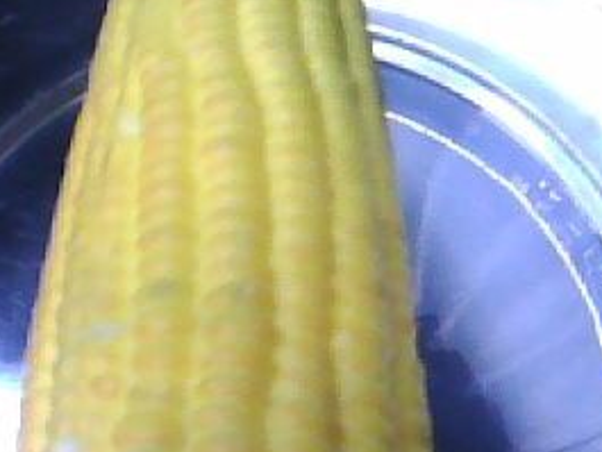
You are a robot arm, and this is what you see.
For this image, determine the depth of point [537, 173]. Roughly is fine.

19 cm

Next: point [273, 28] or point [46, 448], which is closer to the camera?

Point [46, 448]

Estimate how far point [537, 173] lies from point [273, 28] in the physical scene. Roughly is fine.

8 cm

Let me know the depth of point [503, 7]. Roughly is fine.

18 cm

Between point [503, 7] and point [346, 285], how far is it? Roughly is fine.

9 cm

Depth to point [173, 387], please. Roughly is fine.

9 cm

